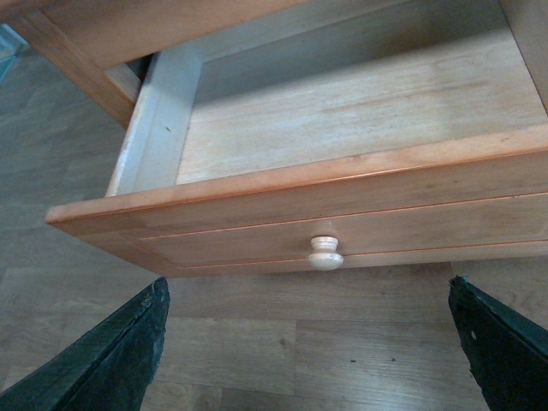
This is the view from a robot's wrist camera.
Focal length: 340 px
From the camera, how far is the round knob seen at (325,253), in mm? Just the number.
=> 220
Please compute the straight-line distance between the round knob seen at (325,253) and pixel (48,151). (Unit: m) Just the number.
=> 1.164
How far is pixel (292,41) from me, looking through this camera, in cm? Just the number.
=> 40.1
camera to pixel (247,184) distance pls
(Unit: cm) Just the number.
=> 18.7
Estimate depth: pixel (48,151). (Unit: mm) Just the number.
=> 1078
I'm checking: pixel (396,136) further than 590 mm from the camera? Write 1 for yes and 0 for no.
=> 0
